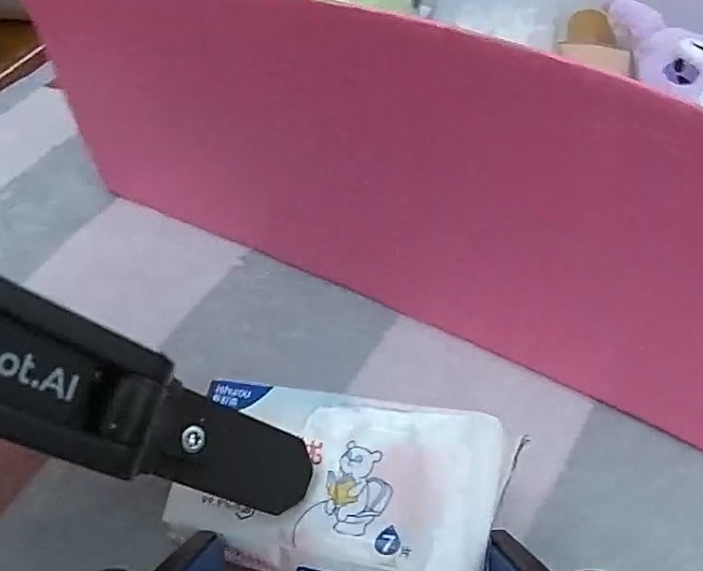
The spot at (255, 259) or the spot at (417, 63): which one is farther away from the camera? the spot at (255, 259)
Please report the distance between the lens and the spot at (471, 517). 12.6 centimetres
Can you tell how far the spot at (647, 237) is from the camera? 14.9 centimetres
the spot at (32, 239) further than 60 centimetres from cam
Answer yes or no. no
Figure out the depth difference between the spot at (113, 221) and the closer spot at (437, 566) 14.7 centimetres
